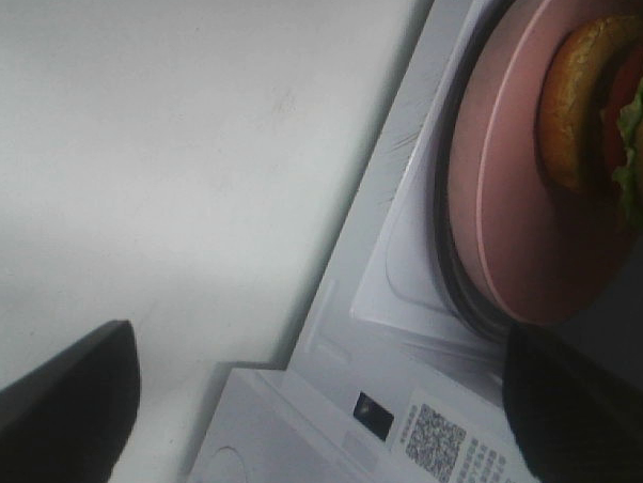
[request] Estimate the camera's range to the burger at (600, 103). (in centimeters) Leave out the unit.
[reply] 29.9
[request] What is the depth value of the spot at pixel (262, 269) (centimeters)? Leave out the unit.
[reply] 28.6
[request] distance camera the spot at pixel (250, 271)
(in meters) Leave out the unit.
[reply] 0.281
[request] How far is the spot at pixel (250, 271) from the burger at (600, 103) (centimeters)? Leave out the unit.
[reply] 21.6
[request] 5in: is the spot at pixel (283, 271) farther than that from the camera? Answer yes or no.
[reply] yes
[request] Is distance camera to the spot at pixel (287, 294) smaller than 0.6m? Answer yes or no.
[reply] yes
